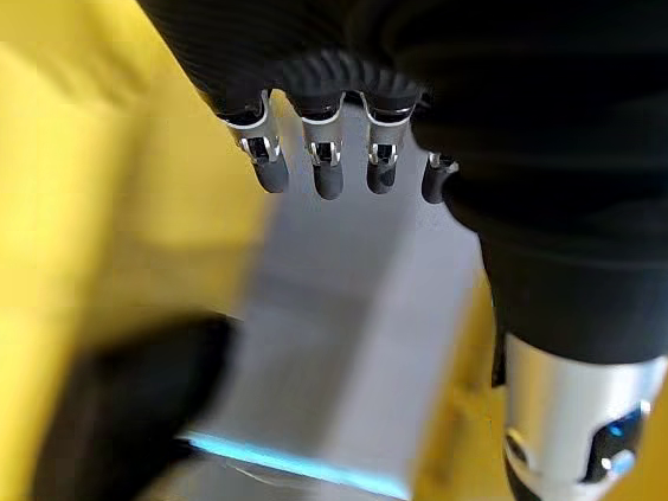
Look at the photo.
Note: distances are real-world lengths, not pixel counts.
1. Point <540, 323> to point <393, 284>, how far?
713 mm.
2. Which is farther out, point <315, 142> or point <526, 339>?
Point <315, 142>.
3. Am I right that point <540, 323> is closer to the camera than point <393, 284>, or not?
Yes.
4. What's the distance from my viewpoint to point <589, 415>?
62 mm.
